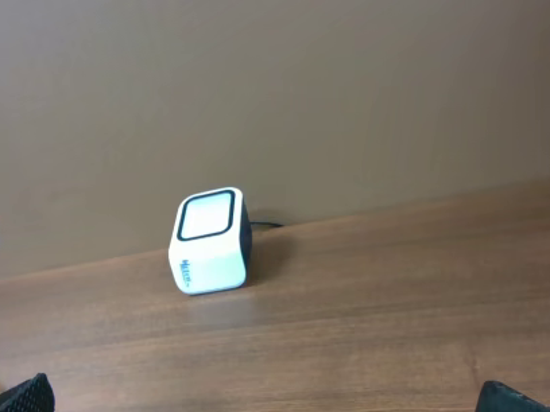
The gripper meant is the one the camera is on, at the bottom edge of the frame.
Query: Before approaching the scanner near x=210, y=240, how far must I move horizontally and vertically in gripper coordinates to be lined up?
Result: left: 6.4 cm, down: 13.9 cm
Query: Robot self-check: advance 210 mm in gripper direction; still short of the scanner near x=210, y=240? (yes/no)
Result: yes
